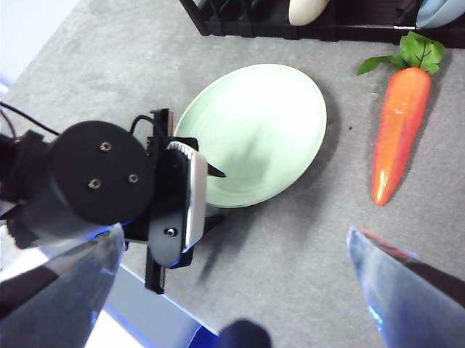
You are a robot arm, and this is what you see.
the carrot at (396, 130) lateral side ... right
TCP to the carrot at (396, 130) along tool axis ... 18.9 cm
